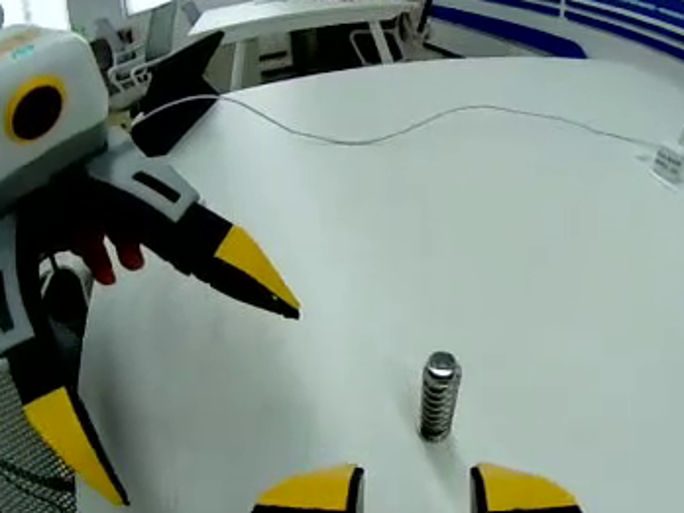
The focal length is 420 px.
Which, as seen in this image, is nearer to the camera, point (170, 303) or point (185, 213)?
point (185, 213)

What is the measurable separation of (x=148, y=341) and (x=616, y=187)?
43.3cm

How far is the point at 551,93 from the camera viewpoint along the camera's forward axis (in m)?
0.58

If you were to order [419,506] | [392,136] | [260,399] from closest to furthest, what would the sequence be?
1. [419,506]
2. [260,399]
3. [392,136]

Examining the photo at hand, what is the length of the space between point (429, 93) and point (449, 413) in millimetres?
519

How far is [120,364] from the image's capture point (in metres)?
0.24

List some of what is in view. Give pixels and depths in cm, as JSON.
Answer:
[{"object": "spring", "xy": [439, 396], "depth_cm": 16.0}]

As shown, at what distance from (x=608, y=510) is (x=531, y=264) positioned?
7.05 inches

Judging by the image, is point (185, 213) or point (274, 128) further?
point (274, 128)

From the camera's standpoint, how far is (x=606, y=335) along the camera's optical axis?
217 mm

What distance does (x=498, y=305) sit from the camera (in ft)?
0.81

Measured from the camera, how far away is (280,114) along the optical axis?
55.0 cm

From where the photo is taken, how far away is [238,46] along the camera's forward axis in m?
1.81

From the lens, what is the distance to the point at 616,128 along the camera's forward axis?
0.47 metres

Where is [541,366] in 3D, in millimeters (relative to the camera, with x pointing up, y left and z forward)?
(-62, -111, 208)

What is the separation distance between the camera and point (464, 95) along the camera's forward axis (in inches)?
22.25

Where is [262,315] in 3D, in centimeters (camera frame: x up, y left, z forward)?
(-3.7, 5.2, 26.3)

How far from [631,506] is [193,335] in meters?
0.27
